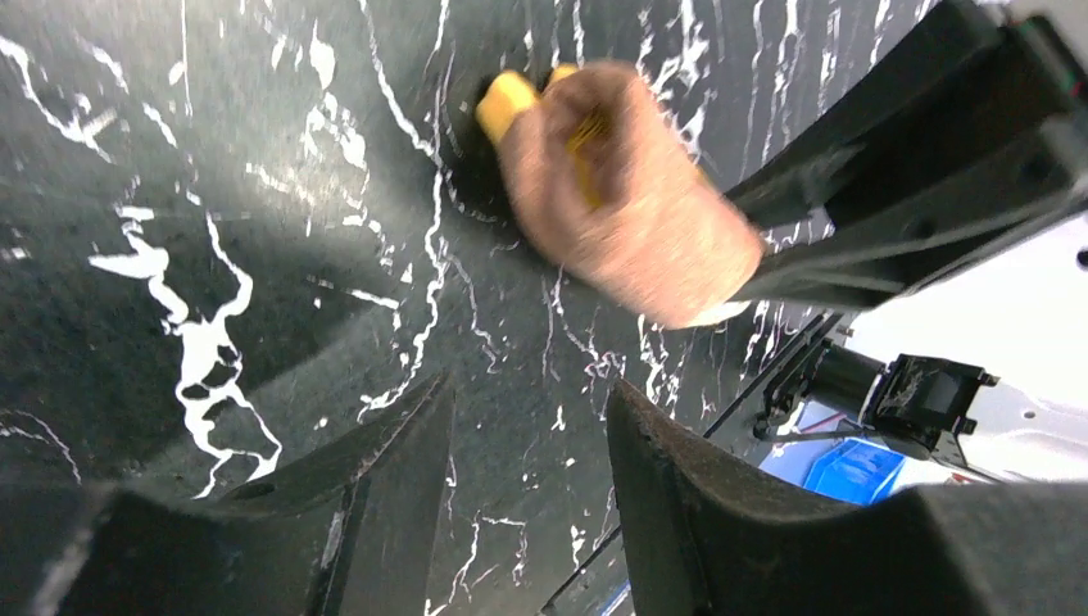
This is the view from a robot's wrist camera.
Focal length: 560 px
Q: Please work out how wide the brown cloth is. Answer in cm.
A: I'd put it at 5.1 cm.
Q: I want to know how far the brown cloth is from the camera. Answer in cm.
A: Somewhere near 16.8 cm.
